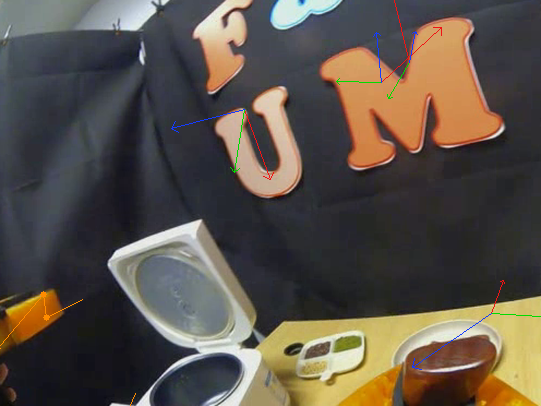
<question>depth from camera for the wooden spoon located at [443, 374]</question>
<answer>Depth: 8.5 centimeters.</answer>
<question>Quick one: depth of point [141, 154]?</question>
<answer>Its depth is about 126.2 centimeters.</answer>
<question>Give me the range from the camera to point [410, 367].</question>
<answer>The camera is 9.4 centimeters from point [410, 367].</answer>
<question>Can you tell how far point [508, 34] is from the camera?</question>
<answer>Roughly 51.7 centimeters.</answer>
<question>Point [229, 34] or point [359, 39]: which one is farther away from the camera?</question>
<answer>It would be point [229, 34].</answer>
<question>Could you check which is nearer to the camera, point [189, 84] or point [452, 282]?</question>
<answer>Point [452, 282] is nearer the lens.</answer>
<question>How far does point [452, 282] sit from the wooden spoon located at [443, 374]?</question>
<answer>About 78.7 centimeters apart.</answer>
